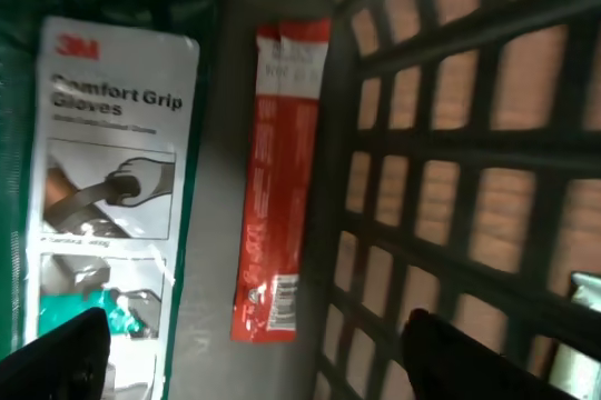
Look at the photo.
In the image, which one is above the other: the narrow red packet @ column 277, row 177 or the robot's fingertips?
The narrow red packet @ column 277, row 177
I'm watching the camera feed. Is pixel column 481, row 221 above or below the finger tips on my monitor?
Above
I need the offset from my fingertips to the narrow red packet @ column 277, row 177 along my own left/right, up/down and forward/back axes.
Right: 1.3 cm, up: 0.6 cm and forward: 9.0 cm
